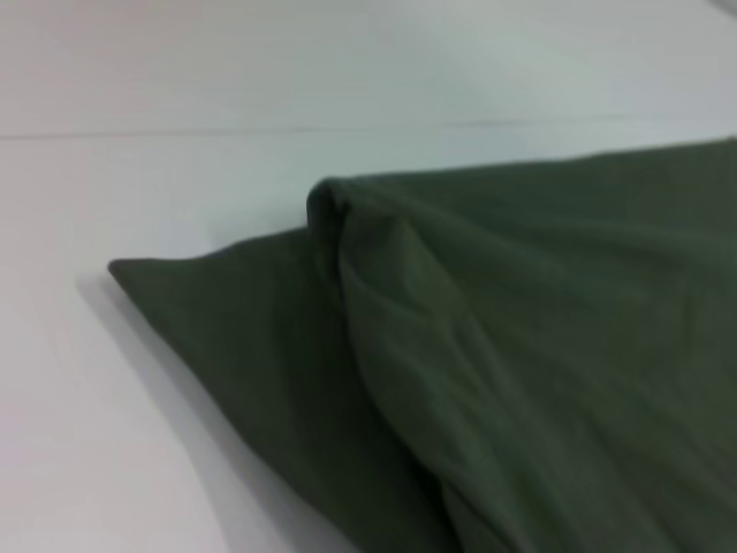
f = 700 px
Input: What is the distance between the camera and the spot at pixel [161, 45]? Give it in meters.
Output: Estimated at 0.473 meters.
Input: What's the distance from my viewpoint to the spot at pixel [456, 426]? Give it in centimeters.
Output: Approximately 27.6 centimeters.
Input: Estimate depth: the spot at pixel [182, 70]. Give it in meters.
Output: About 0.453 meters from the camera.
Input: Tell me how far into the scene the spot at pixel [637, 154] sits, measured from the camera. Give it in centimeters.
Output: 51.4 centimeters.
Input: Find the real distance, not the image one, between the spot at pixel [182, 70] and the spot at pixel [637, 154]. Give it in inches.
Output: 12.8 inches
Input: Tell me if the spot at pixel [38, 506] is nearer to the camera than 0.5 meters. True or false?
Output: True
